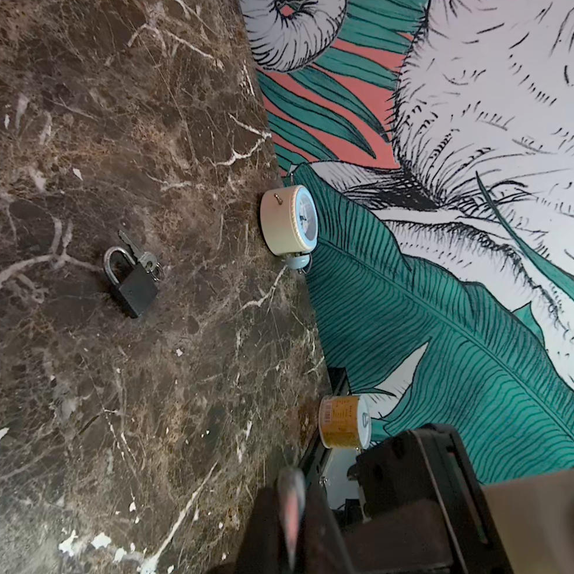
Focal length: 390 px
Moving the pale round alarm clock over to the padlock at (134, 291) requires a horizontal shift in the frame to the left.
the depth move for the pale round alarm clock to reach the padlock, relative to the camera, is closer
